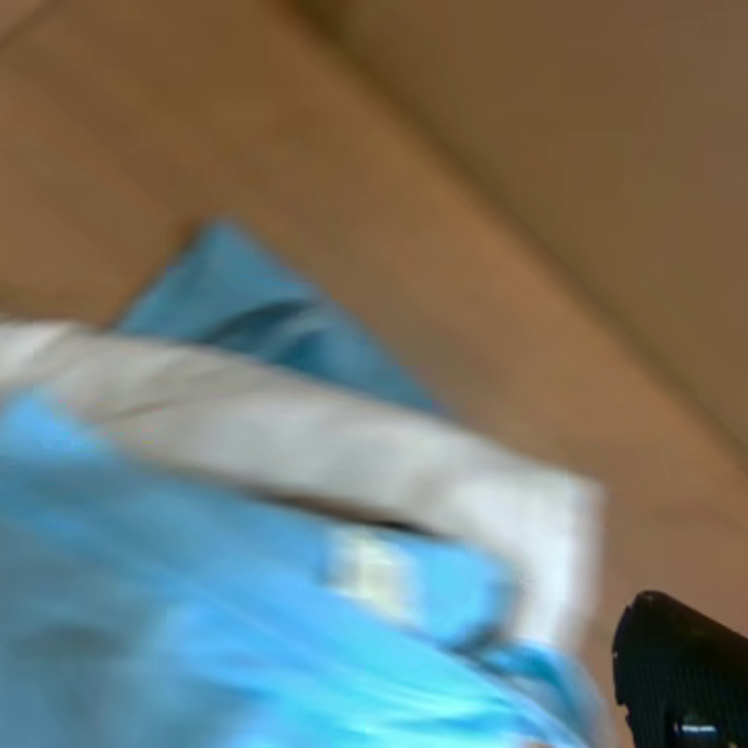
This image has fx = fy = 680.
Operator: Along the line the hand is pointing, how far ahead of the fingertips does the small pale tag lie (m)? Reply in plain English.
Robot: To be level with the small pale tag, the gripper must still advance 0.097 metres.
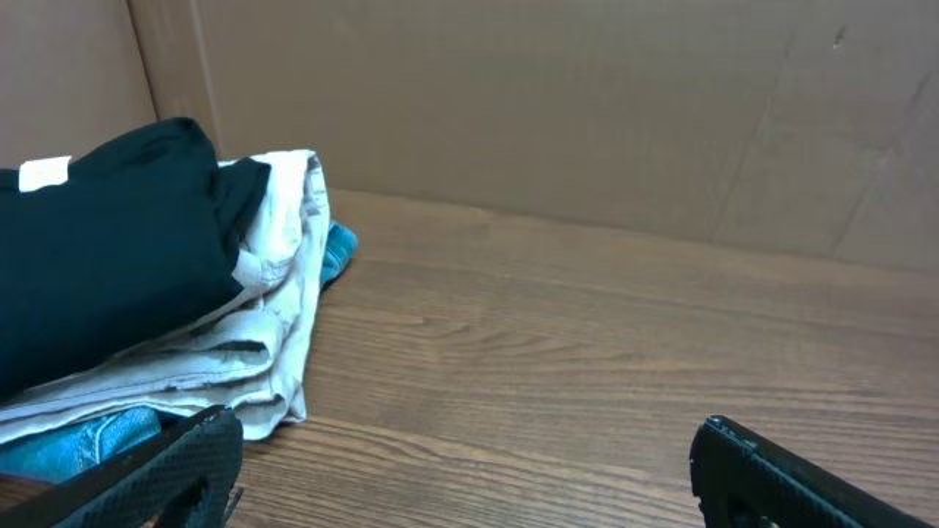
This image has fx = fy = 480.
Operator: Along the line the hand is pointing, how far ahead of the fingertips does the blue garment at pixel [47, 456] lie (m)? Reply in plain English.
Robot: To be level with the blue garment at pixel [47, 456], the gripper must still advance 0.091 metres.
